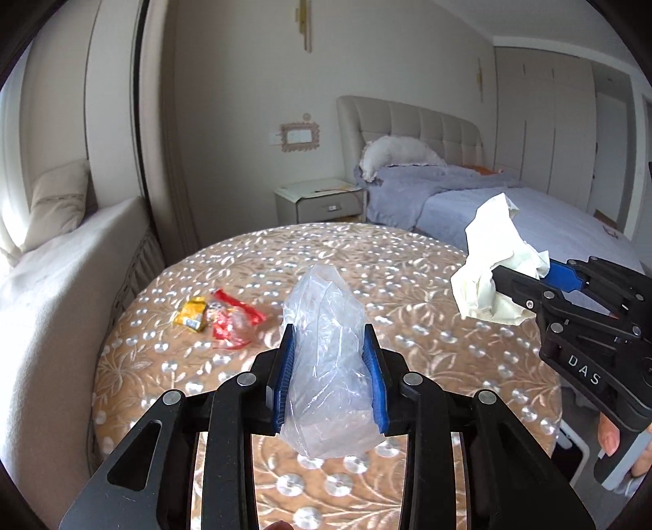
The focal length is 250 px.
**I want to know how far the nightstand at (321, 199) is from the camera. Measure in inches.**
Measured from the camera, the nightstand at (321, 199) is 54.6 in away.

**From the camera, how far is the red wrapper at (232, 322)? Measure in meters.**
The camera sees the red wrapper at (232, 322) at a depth of 0.303 m.

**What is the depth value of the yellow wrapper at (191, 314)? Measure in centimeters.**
The yellow wrapper at (191, 314) appears at a camera distance of 33.6 cm.

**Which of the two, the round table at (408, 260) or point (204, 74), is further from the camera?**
As for the round table at (408, 260) and point (204, 74), the farther away is point (204, 74).

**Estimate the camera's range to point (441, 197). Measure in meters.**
The camera is separated from point (441, 197) by 1.137 m.

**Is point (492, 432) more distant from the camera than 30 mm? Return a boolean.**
True

